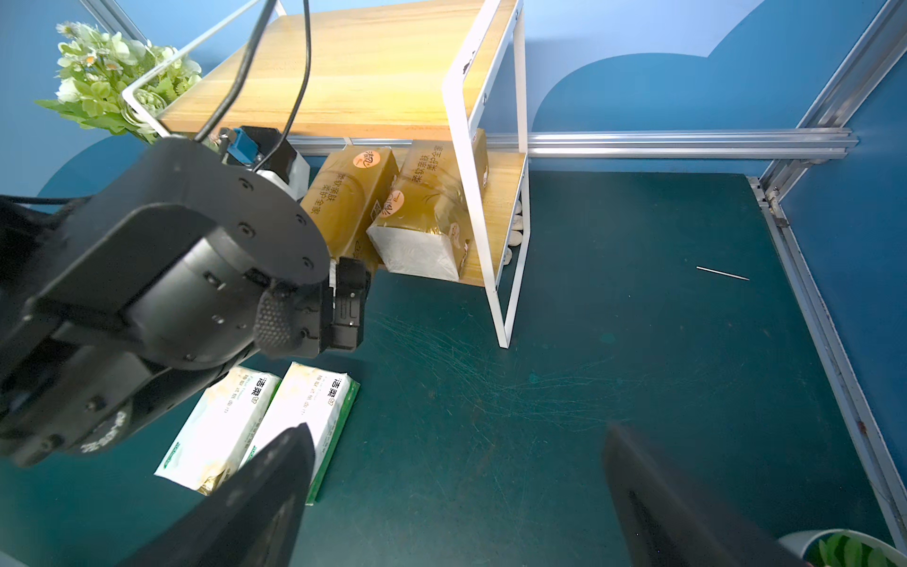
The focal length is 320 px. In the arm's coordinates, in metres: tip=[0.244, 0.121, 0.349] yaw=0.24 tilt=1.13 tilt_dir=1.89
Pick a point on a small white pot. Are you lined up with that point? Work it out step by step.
Small white pot: pixel (808, 536)
Going straight down, the gripper lands at: (505, 512)
Gap right in the image ≈ 0.252 m
Gap up in the image ≈ -0.018 m
Image right, in the arm's axes = (cos(yaw), sin(yaw)) = (cos(0.24), sin(0.24)) = (0.971, 0.238)
Image up, in the arm's axes = (-sin(yaw), cos(yaw)) = (-0.238, 0.971)
Move = gap right × image right + gap up × image up = 0.252 × (0.971, 0.238) + (-0.018) × (-0.238, 0.971) = (0.249, 0.042) m
Goal = tip + move = (0.244, 0.121) + (0.249, 0.042) = (0.493, 0.163) m
Length of the move = √(0.249² + 0.042²) = 0.253 m
Lined up (within 0.02 m)? 0.253 ≥ 0.02, so no
